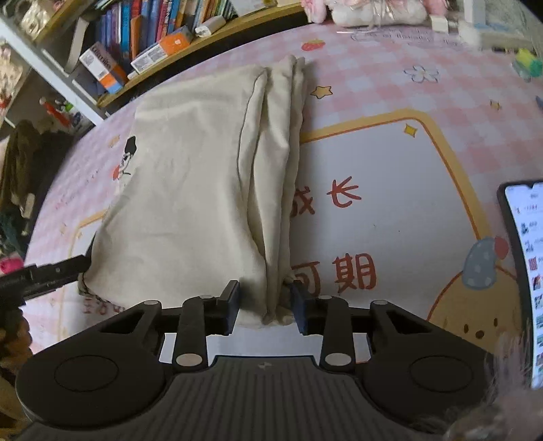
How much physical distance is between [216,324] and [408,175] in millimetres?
173

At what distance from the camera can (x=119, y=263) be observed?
20.3 cm

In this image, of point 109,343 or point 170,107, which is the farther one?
point 170,107

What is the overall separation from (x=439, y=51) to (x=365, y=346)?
0.359 meters

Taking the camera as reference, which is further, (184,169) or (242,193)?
(184,169)

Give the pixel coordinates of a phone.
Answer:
(524,271)

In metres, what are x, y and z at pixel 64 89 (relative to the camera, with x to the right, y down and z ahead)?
(-0.500, -0.346, 0.423)

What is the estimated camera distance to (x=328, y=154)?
0.687ft

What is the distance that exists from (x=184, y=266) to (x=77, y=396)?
138 mm

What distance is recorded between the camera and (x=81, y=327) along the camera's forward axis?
0.799ft

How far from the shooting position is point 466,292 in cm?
12.2

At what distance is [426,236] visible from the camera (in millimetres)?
150

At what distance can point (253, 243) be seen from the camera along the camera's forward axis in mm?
151

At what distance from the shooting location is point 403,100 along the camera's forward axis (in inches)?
8.01

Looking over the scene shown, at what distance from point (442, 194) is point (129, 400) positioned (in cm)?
20.9

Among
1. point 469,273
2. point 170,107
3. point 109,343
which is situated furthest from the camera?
point 170,107

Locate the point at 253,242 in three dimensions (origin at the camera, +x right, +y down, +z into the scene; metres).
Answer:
(-0.005, 0.010, 0.152)

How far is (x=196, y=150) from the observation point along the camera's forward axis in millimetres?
212
